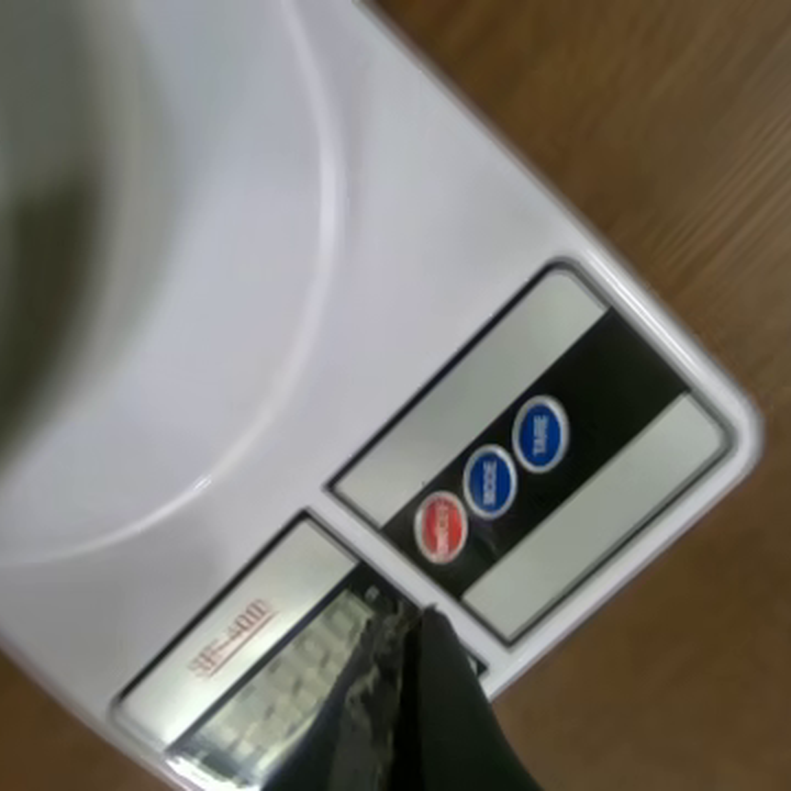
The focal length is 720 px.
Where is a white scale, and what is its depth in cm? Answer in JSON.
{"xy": [405, 418], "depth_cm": 14.6}
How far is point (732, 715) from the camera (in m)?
0.173
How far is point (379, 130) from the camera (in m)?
0.136
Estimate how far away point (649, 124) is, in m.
0.153
